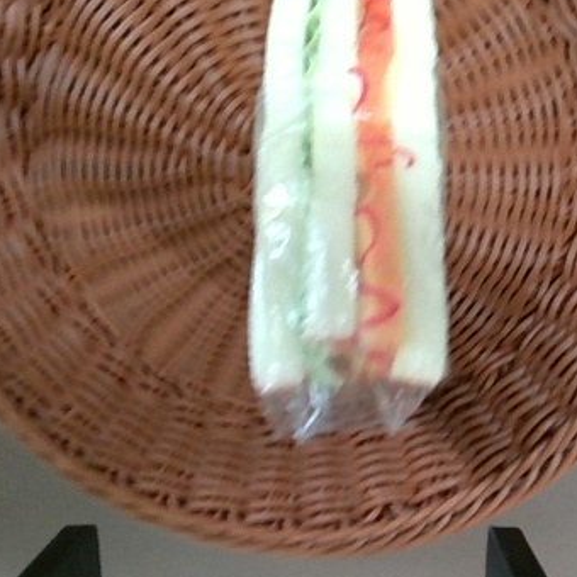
What advance is still needed to bring the fingertips level with the basket @ (x=21, y=250)? In mm, please.
117 millimeters.

How far forward of the tool tip is the sandwich @ (x=353, y=165), along the tool axis? In mm, please.
21 millimeters.

Work out how far left or right the sandwich @ (x=353, y=165) is from the claw. In mm, please.
14 millimeters right.

What up/down adjustment of the end effector, in its own frame, centers it on the sandwich @ (x=353, y=165)? In mm, please.
91 millimeters up.

Tell me how to nudge the arm so it's aiming right at the basket @ (x=21, y=250). In mm, please.
120 millimeters left / 65 millimeters up.

